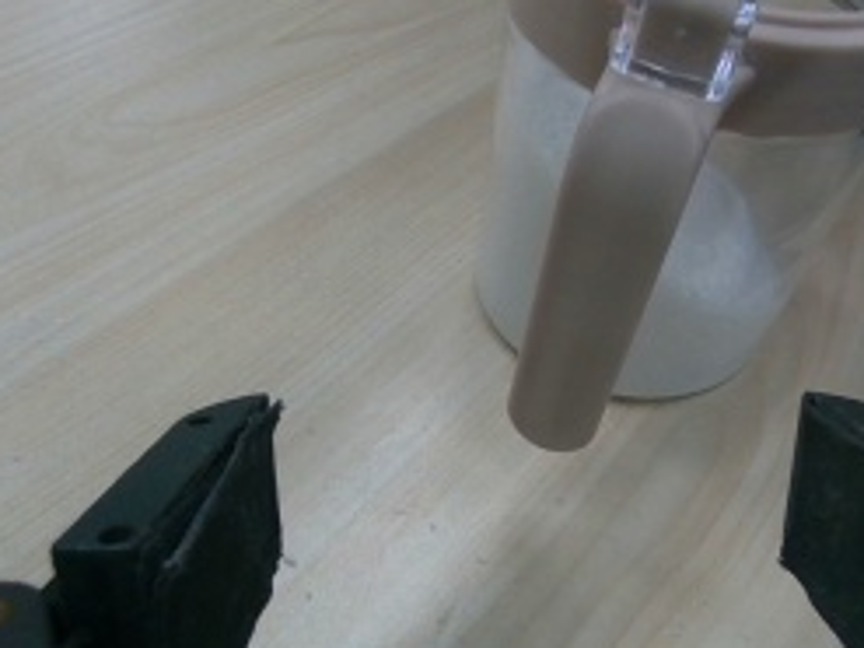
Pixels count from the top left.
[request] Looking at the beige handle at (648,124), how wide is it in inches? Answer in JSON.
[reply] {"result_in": 0.7}
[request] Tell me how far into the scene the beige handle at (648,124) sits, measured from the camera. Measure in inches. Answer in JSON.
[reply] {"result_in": 4.1}
